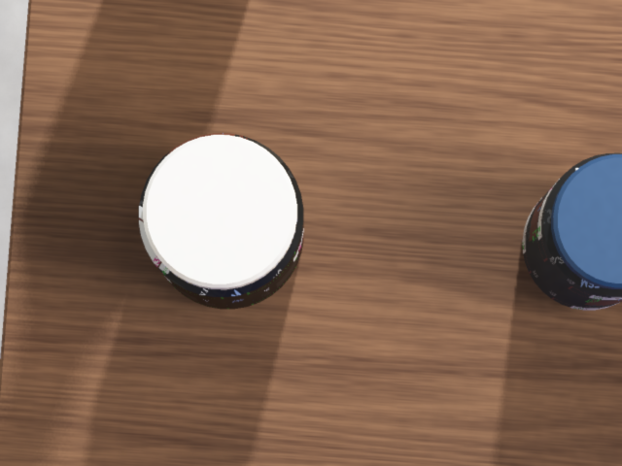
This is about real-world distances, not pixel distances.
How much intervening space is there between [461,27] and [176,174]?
0.734 ft

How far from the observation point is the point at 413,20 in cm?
132.9

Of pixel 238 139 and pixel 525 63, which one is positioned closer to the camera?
pixel 238 139

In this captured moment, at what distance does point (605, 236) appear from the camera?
46.14 inches

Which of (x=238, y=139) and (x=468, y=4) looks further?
(x=468, y=4)

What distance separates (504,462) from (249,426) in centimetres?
14.4

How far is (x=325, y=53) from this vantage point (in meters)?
1.327

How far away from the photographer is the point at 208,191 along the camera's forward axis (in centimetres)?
118.9

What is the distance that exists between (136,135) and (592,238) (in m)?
0.288

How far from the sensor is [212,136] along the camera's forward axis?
1.194 meters

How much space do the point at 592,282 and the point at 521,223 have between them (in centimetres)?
14.6

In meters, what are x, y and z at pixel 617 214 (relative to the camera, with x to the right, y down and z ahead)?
(0.154, -0.009, 1.173)

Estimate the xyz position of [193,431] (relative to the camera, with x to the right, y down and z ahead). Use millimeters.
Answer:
(-65, 111, 1307)

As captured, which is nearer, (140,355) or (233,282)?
(233,282)

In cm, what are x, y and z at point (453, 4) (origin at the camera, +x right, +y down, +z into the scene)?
(8.1, -13.0, 132.9)

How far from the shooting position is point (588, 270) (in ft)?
3.840

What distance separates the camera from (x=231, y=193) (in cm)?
118.9

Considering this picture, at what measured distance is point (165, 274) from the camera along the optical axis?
1.205 metres

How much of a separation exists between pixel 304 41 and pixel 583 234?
0.236 meters

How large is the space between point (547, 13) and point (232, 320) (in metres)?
0.250

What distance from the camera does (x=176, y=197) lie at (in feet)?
3.902
